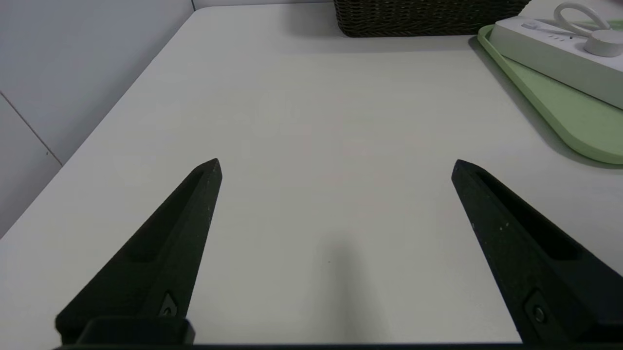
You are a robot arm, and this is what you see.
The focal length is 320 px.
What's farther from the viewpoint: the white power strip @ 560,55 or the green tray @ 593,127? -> white power strip
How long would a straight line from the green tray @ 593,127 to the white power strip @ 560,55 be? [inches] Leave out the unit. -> 3.7
